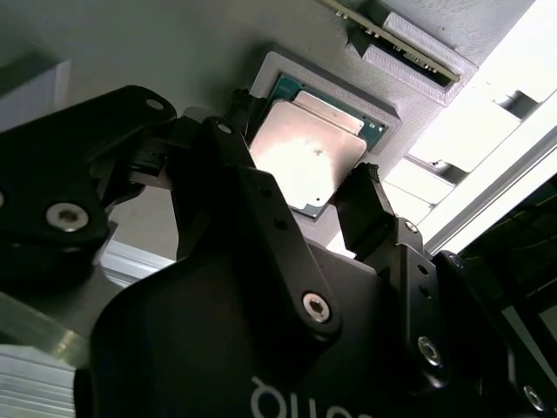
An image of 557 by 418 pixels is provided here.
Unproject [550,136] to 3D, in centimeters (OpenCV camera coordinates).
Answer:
(12.4, -3.2, 15.4)

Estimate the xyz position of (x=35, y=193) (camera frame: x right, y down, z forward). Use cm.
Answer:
(-4.6, -0.3, 6.5)

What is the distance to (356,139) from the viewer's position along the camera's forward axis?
5.31 inches

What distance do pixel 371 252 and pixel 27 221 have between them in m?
0.104

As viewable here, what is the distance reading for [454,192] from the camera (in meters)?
0.175

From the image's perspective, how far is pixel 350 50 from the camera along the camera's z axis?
12.6 centimetres

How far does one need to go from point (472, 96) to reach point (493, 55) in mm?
17

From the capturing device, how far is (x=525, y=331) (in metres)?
1.347

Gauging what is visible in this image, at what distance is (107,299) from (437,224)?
6.80 inches

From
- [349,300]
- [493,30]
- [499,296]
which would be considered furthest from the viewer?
[499,296]

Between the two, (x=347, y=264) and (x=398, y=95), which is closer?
(x=347, y=264)

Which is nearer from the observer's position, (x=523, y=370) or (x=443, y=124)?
(x=523, y=370)

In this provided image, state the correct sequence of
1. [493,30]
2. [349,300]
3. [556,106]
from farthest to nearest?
1. [556,106]
2. [493,30]
3. [349,300]

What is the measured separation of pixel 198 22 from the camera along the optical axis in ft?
0.403

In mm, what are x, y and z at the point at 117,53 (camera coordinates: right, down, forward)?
(-61, -59, 130)

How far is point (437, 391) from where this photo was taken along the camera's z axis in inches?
2.89

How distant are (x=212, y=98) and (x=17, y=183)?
0.088 m

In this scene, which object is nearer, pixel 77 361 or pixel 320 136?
pixel 77 361

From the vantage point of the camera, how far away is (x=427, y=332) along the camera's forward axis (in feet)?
0.263

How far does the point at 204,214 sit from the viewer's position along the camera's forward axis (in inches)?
3.91

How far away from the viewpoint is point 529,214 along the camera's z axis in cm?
119.5

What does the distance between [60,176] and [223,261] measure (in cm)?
3.9
